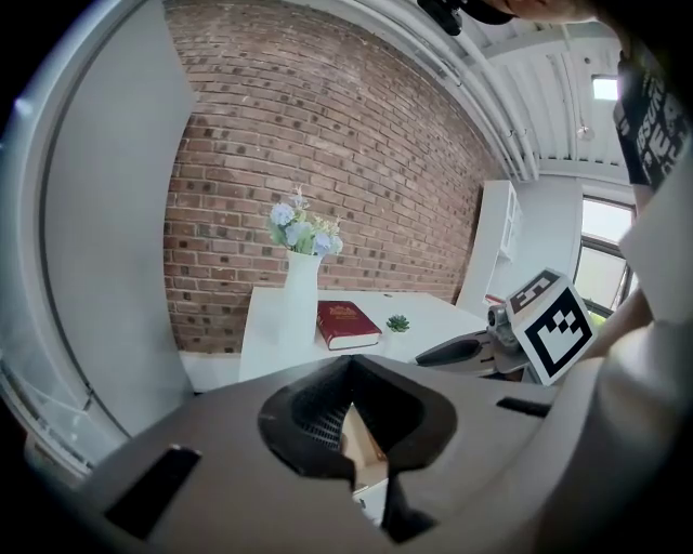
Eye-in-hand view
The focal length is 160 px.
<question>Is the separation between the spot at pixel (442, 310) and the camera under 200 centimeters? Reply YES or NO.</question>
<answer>YES.</answer>
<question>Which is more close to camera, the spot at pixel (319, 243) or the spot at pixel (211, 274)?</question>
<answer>The spot at pixel (319, 243) is closer.</answer>
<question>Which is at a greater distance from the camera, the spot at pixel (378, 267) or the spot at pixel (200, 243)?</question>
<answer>The more distant is the spot at pixel (378, 267).</answer>
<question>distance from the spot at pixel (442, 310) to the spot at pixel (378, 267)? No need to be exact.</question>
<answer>I get 48 centimeters.</answer>
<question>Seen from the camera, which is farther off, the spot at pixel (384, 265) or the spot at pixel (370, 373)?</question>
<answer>The spot at pixel (384, 265).</answer>
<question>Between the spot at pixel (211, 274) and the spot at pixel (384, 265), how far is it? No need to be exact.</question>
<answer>Somewhere around 92 centimeters.</answer>
